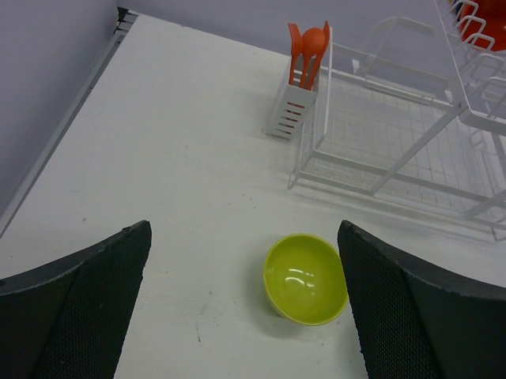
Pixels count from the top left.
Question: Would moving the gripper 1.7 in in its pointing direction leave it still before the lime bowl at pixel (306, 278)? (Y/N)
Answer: Y

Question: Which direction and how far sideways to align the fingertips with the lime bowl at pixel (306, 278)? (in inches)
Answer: Right: 2.9 in

